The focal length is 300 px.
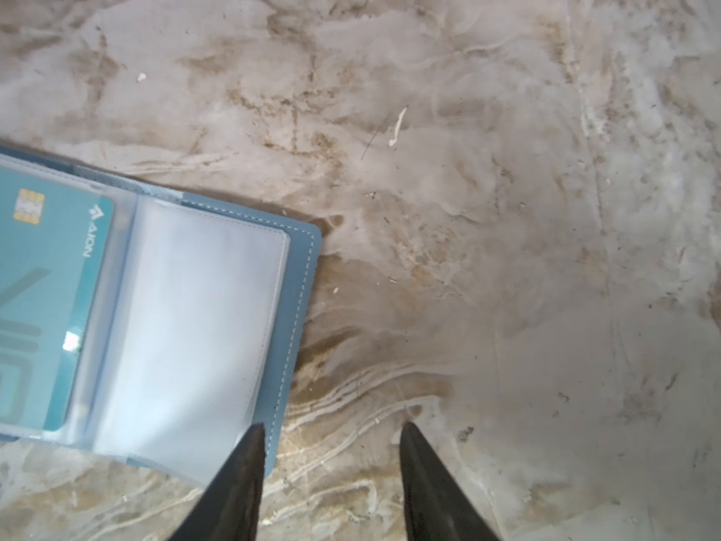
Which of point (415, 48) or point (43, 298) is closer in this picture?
point (43, 298)

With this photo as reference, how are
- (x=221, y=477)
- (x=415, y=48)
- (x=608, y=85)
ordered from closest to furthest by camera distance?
(x=221, y=477), (x=415, y=48), (x=608, y=85)

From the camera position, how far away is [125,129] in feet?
0.373

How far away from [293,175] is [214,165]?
0.109 ft

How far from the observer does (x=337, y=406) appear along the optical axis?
14.1 cm

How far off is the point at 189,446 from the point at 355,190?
0.121 metres

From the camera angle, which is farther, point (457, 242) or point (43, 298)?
point (457, 242)

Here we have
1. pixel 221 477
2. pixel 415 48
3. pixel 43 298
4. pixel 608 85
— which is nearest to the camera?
pixel 221 477

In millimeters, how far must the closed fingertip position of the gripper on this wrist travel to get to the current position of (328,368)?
46

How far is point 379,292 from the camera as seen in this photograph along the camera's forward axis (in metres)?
0.144

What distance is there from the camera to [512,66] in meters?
0.156

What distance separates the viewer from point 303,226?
125 millimetres

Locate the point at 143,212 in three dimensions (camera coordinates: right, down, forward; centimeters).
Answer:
(-8.4, -2.1, 10.9)

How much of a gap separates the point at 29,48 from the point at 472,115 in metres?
0.187

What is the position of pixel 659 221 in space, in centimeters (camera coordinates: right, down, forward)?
(16.3, -2.6, 18.2)

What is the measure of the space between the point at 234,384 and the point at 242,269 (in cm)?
4.3

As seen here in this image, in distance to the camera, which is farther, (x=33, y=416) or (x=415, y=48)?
(x=415, y=48)

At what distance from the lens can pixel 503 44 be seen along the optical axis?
15.4 cm

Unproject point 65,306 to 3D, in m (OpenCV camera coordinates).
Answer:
(-0.110, 0.012, 0.103)

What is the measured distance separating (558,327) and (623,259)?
52 millimetres

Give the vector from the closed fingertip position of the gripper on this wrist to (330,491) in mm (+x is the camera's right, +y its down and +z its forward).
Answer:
(-5, 47, 48)

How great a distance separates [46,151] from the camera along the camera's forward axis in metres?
0.107

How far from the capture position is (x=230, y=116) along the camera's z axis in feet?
0.406

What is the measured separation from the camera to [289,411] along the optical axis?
0.443ft

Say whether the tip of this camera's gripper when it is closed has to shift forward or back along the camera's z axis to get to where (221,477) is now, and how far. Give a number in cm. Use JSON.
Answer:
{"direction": "back", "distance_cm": 2.6}

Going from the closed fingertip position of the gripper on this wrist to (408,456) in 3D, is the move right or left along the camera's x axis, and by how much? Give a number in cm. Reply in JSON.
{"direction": "right", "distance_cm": 2.3}

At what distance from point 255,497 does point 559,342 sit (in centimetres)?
16.0
